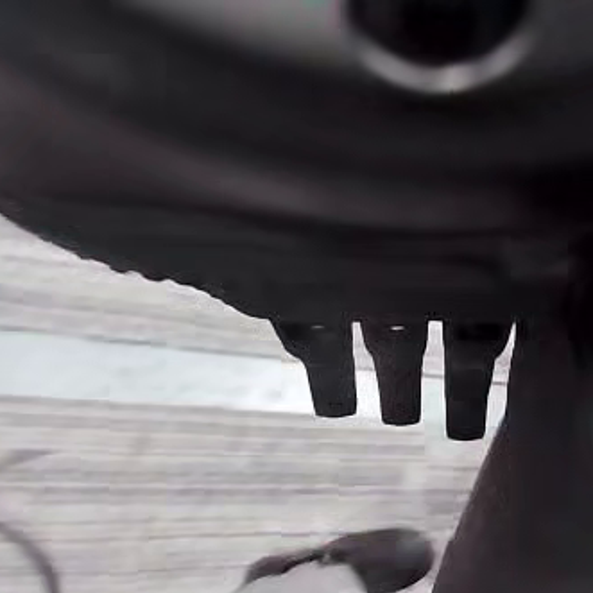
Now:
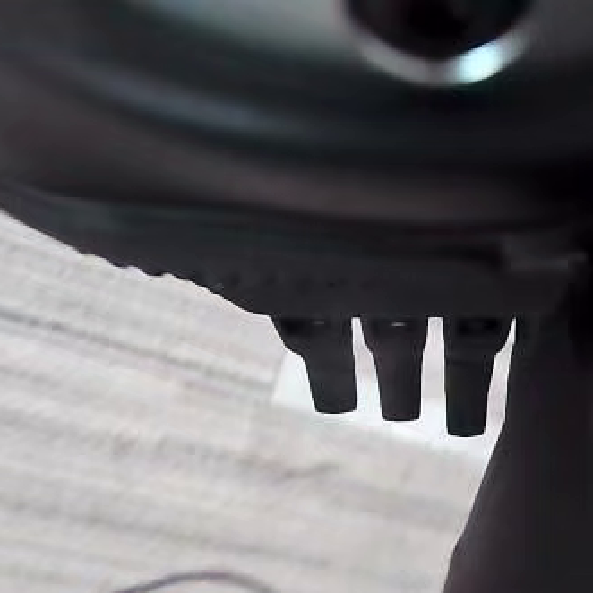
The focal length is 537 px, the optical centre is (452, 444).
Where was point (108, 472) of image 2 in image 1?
moved
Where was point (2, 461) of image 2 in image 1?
hidden
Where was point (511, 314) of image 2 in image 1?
on the gripper
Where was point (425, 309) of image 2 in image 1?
on the gripper
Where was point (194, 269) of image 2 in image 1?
on the gripper
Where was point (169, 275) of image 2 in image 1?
on the gripper
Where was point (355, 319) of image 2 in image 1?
on the gripper
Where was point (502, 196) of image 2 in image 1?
on the gripper
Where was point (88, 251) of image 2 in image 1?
on the gripper
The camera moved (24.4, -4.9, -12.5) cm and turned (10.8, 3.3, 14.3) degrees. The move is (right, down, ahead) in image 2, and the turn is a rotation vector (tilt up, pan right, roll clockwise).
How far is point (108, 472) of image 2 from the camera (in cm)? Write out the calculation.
Match in image 1: it moved, so can't triangulate
Estimated depth ~ 6.0 cm
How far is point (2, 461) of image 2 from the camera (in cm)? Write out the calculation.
Match in image 1: hidden, so can't triangulate
Estimated depth ~ 98.4 cm
